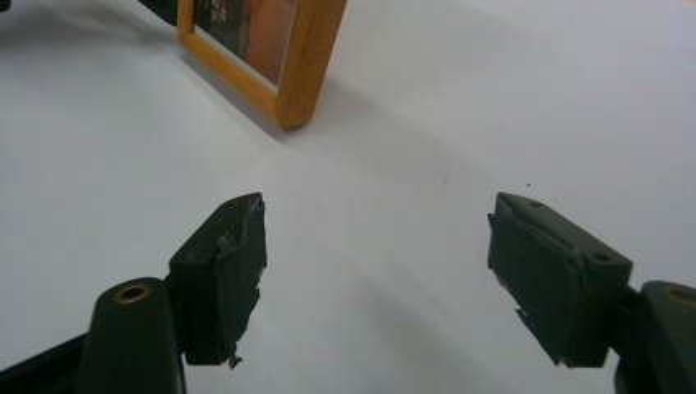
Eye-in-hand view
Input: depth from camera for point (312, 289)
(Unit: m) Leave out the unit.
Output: 0.154
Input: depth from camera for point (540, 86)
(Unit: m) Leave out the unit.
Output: 0.233
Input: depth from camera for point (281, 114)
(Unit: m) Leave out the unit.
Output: 0.196
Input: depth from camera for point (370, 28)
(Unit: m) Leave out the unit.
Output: 0.275
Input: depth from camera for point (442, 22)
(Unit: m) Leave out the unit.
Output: 0.280
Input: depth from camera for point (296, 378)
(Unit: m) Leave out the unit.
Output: 0.135
